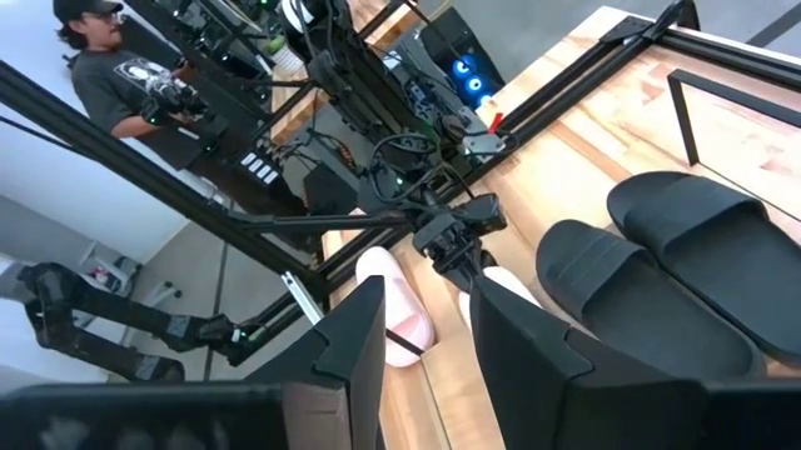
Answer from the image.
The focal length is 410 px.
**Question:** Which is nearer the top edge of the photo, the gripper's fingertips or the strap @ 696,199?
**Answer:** The strap @ 696,199

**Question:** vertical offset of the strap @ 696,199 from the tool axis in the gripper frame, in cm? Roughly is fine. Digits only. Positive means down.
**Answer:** 6

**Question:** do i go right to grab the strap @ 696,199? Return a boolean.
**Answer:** True

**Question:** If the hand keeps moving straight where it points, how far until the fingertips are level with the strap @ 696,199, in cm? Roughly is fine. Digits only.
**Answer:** 26

